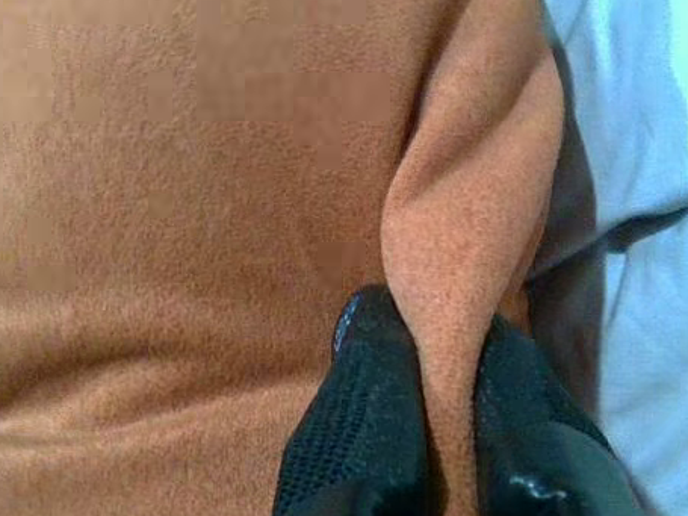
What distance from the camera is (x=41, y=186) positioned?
0.099m

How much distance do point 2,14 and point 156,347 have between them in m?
0.058

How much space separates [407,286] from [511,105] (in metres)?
0.042

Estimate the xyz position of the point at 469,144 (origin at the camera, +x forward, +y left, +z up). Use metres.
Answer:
(0.098, -0.020, 0.018)

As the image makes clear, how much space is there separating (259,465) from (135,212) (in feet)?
0.141

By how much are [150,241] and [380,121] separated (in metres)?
0.041

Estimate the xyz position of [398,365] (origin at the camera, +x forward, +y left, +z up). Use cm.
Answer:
(7.4, -0.7, -1.3)

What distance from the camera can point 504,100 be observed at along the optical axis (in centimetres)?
10.3

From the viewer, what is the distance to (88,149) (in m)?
0.097

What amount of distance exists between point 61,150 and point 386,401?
0.065 meters

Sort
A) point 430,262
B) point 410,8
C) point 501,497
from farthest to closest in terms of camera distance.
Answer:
point 410,8
point 430,262
point 501,497

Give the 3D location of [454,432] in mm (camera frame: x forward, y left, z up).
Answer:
(70, -13, -20)

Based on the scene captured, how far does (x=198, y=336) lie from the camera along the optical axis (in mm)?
99

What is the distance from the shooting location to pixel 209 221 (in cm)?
9.9

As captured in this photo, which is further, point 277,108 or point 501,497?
point 277,108

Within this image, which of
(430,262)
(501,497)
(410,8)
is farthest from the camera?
(410,8)

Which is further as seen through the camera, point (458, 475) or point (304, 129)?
point (304, 129)

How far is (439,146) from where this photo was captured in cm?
9.6

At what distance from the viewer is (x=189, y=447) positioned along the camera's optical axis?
0.311 feet

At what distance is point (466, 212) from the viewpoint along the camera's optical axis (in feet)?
0.291

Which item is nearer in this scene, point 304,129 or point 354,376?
point 354,376

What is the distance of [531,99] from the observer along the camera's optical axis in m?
0.108

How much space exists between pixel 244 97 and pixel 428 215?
1.38 inches
